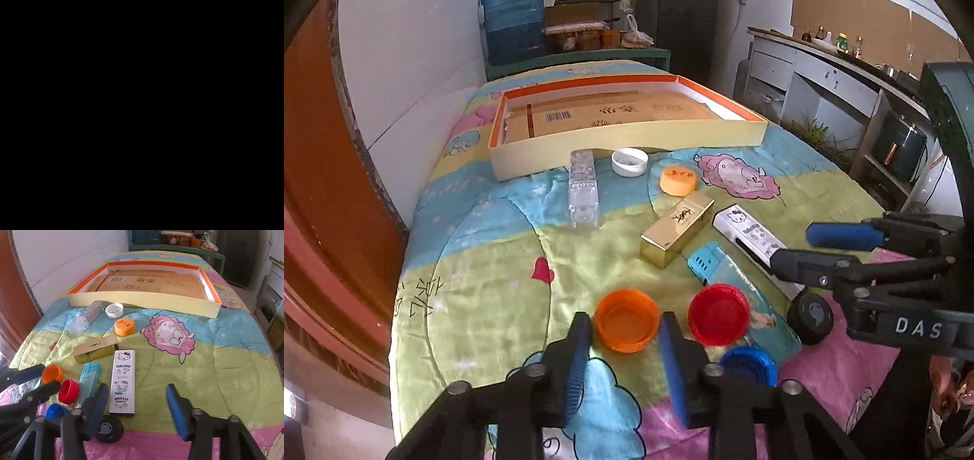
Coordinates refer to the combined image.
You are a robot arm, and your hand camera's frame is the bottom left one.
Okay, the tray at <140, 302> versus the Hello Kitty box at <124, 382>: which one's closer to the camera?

Hello Kitty box

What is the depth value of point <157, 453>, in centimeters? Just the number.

9.0

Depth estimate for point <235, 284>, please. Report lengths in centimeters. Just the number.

158.3

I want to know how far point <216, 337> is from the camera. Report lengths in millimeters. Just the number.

181

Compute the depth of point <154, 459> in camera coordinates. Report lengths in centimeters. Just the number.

8.6

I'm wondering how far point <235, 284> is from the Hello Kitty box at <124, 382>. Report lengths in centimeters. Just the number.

239.5

